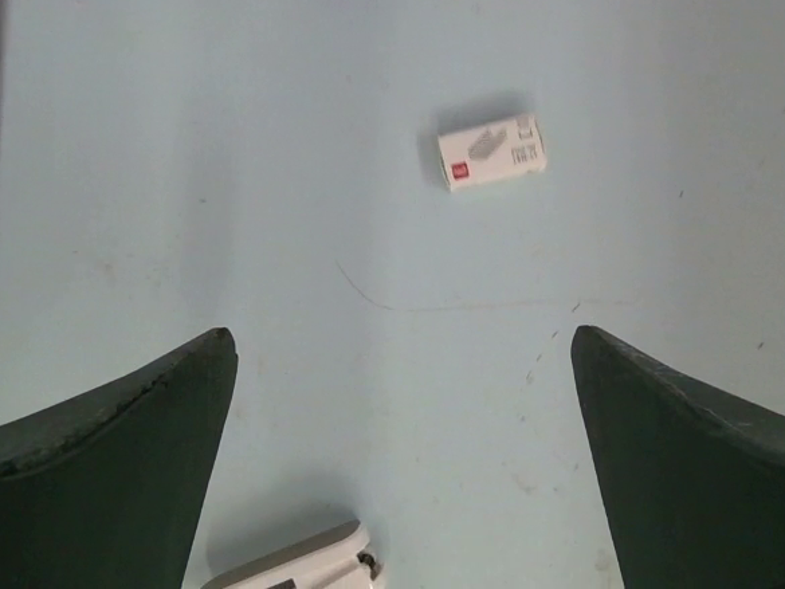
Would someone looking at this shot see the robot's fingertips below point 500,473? No.
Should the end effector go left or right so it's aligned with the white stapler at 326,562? Should be left.
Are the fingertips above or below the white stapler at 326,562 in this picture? The fingertips appear above the white stapler at 326,562 in the picture.
